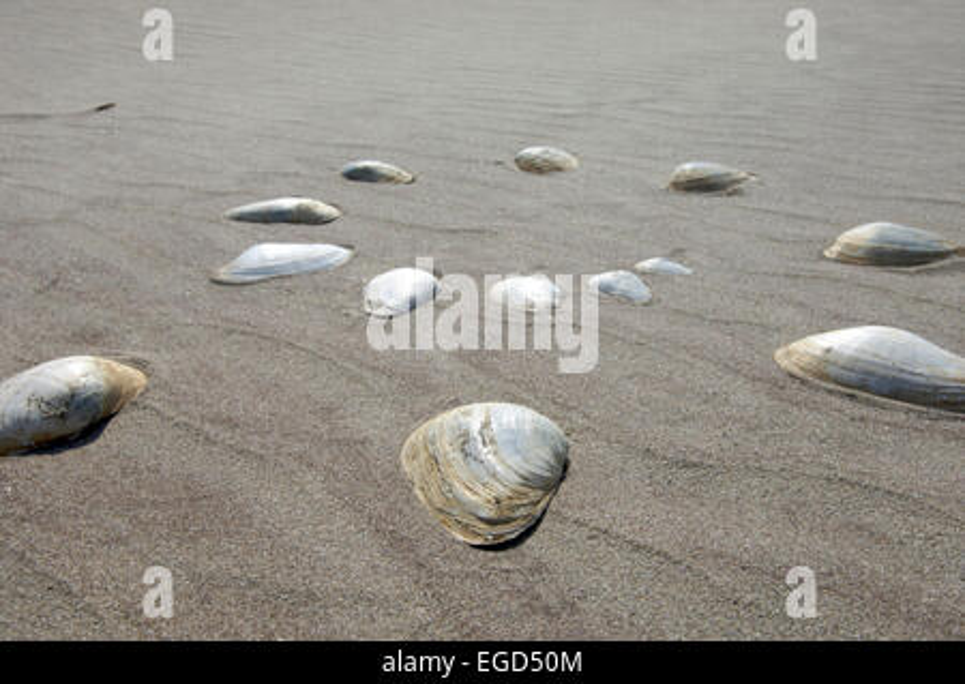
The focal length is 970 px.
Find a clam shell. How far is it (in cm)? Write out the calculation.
Location: (485, 468)
Edge pixels: (408, 477), (567, 462)
Size in the image = √((567 - 408)² + (477 - 462)²) = 160 px
Actual size ≈ 7.5 cm
Depth = focal length · actual size / size in the image = 970 · 7.5 / 160 = 45.5 cm
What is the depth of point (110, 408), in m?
0.49
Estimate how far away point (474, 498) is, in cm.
44.6
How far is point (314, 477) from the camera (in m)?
0.46
